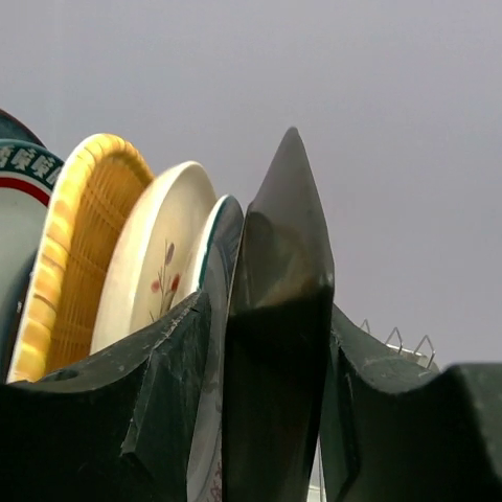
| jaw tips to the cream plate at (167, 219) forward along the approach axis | 0.038m |
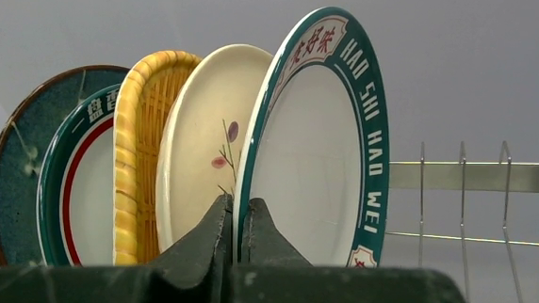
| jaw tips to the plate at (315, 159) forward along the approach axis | 0.059m |
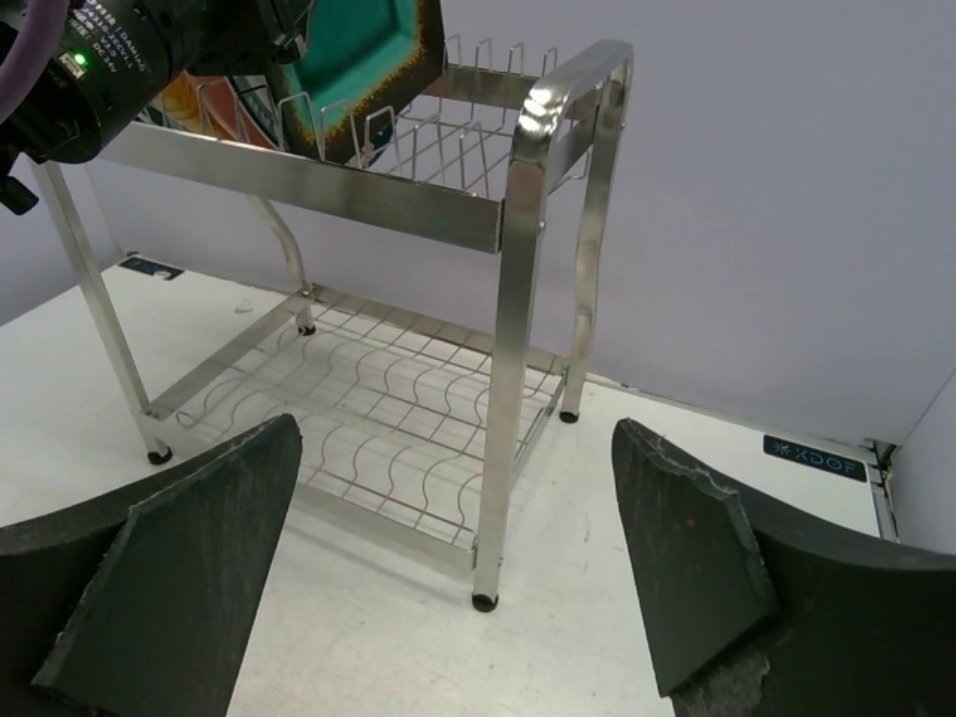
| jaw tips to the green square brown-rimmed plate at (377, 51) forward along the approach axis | 0.376m |
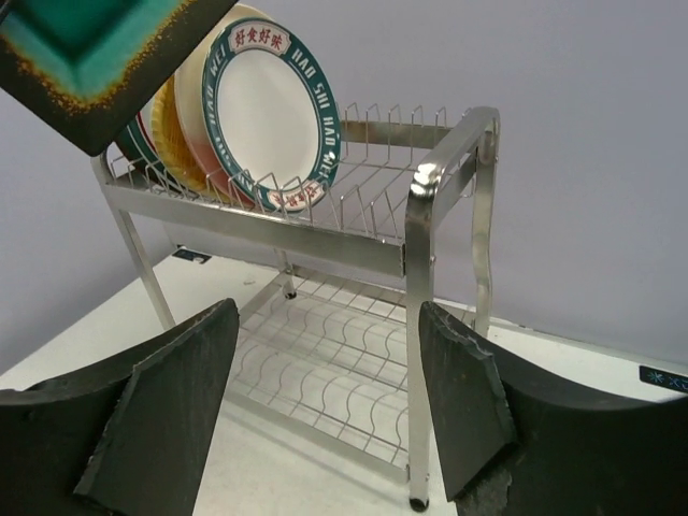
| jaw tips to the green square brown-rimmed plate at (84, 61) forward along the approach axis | 0.192m |
